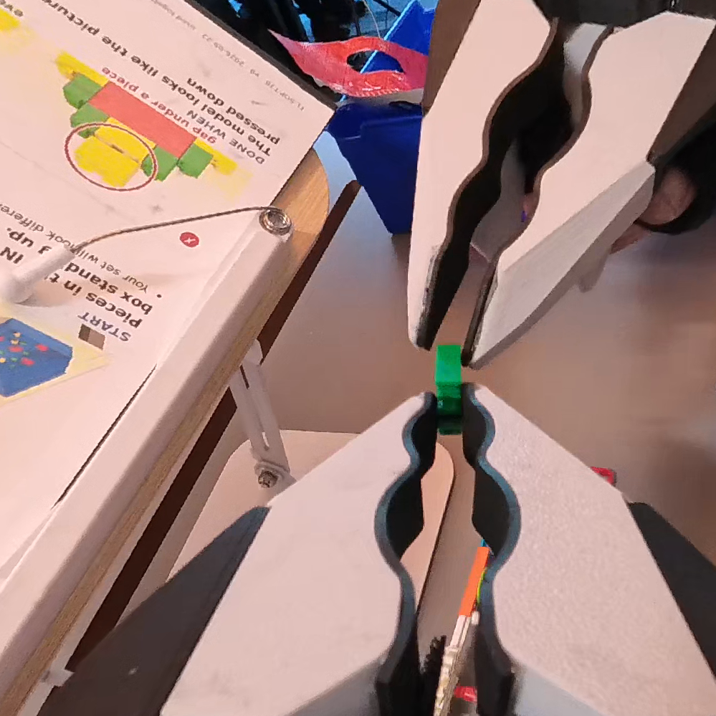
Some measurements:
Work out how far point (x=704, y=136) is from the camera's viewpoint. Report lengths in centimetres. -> 16 centimetres
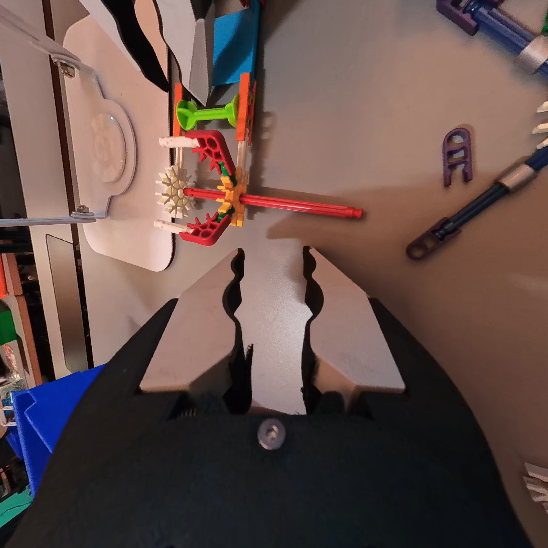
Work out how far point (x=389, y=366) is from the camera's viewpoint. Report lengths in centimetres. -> 7 centimetres
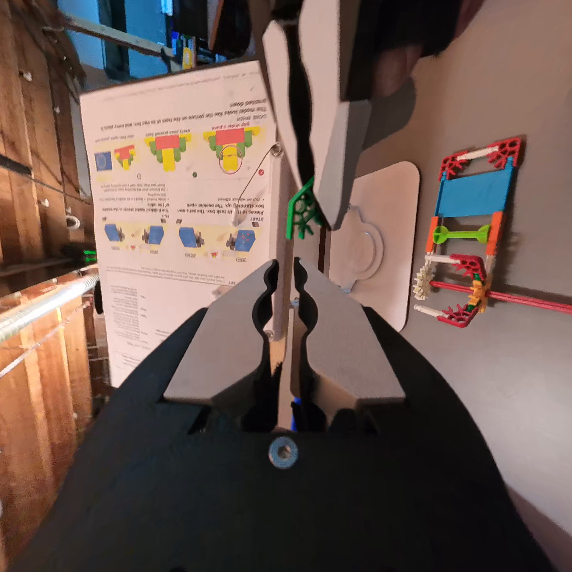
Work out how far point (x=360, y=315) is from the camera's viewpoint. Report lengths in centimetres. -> 9 centimetres
